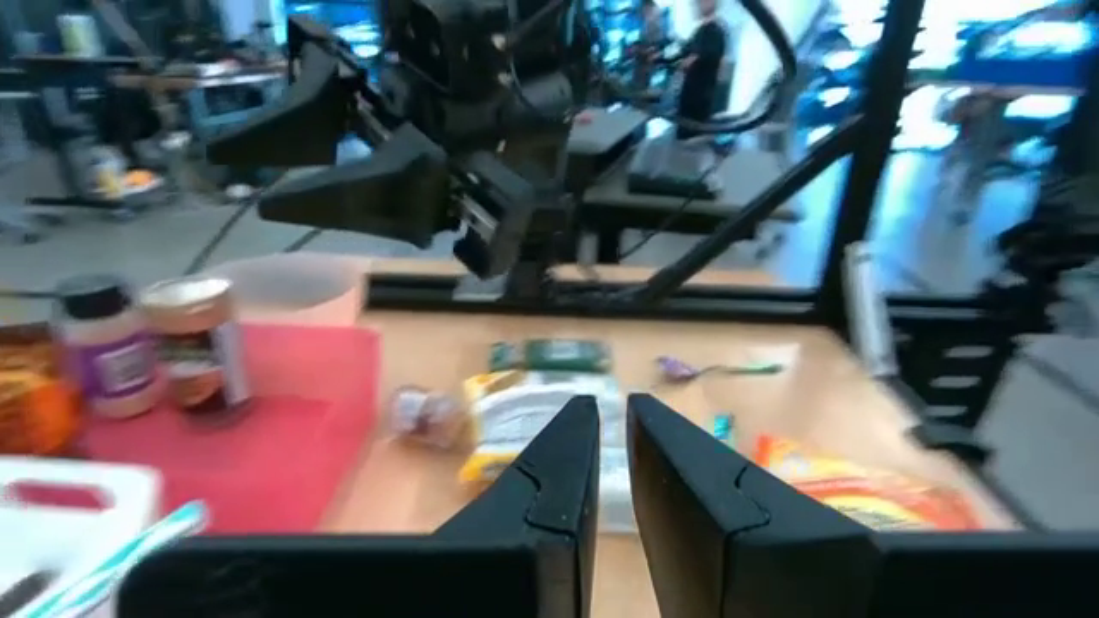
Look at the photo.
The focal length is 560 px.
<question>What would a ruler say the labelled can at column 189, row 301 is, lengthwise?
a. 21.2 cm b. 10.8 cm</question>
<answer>b. 10.8 cm</answer>
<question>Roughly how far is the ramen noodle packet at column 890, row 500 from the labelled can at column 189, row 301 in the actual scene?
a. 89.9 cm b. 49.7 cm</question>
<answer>b. 49.7 cm</answer>
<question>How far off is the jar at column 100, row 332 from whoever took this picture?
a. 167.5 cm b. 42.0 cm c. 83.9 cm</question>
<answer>b. 42.0 cm</answer>
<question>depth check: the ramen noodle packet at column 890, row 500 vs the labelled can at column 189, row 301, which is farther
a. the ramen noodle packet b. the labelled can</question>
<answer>b. the labelled can</answer>
